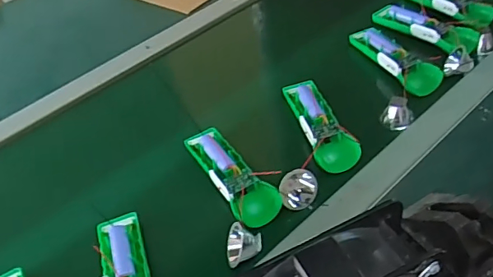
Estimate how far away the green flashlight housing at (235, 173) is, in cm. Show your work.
Edge pixels: (204, 130), (270, 222)
Actual size ≈ 12.7 cm
Apparent size = sqrt((270 - 204)^2 + (222 - 130)^2) = 113 px
Focal length ≈ 480 px
Distance from the camera = focal length * actual size / apparent size = 480 * 12.7 / 113 = 53.9 cm
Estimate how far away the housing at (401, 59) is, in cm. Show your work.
Edge pixels: (349, 35), (437, 88)
Actual size ≈ 13.1 cm
Apparent size = sqrt((437 - 349)^2 + (88 - 35)^2) = 103 px
Distance from the camera = focal length * actual size / apparent size = 480 * 13.1 / 103 = 61.0 cm
